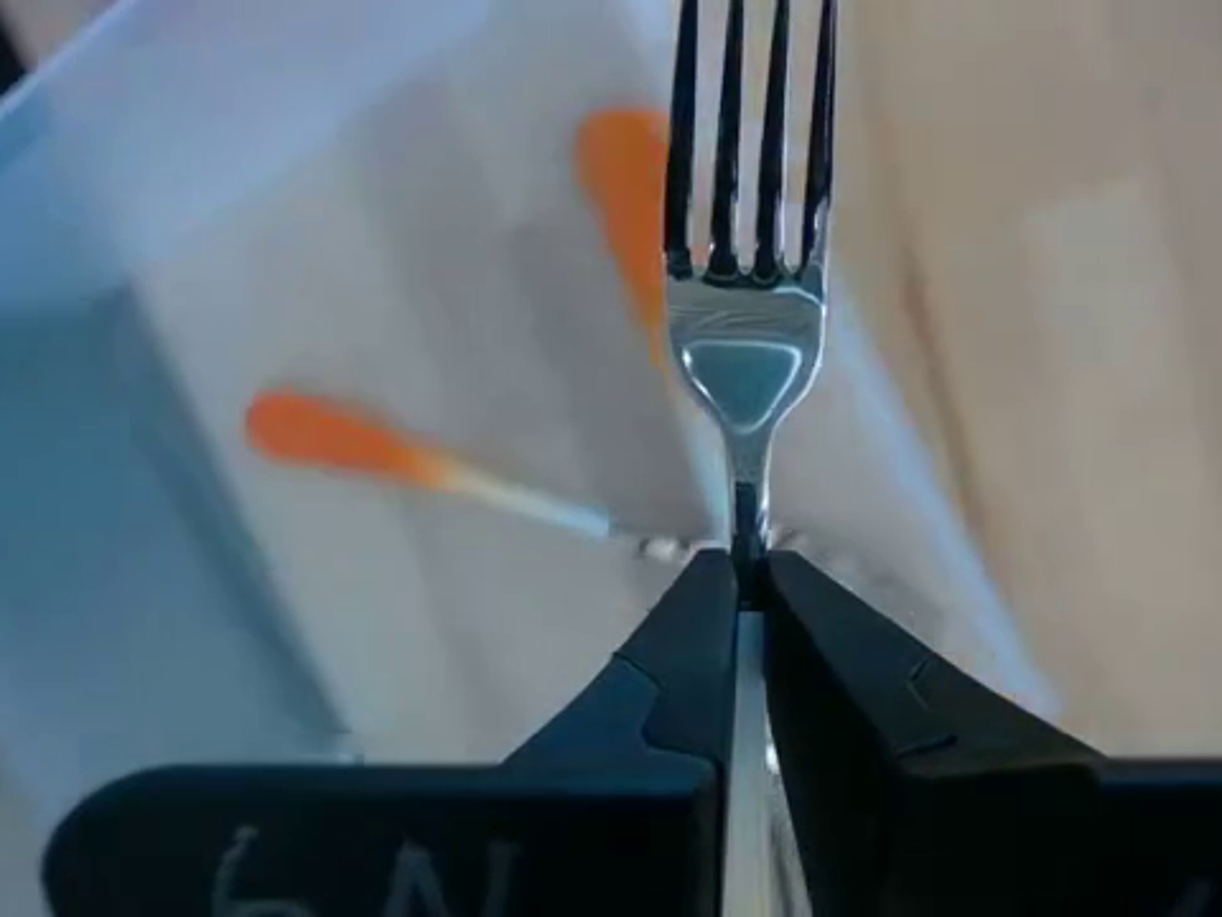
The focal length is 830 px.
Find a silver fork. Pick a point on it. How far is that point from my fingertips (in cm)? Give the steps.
Where the fingertips would meet: at (766, 593), depth: about 10.9 cm
Silver fork: at (744, 309), depth: about 10.4 cm
Forward = object depth - fingertip depth = 10.4 - 10.9 = -0.5 cm
Right of the fingertips: about -0.3 cm
Down from the fingertips: about -3.6 cm
Straight-line distance = sqrt(forward^2 + right^2 + down^2) = sqrt((-0.5)^2 + (-0.3)^2 + (-3.6)^2) = 3.6 cm
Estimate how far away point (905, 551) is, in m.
0.189
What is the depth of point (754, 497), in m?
0.104
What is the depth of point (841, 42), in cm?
16.6
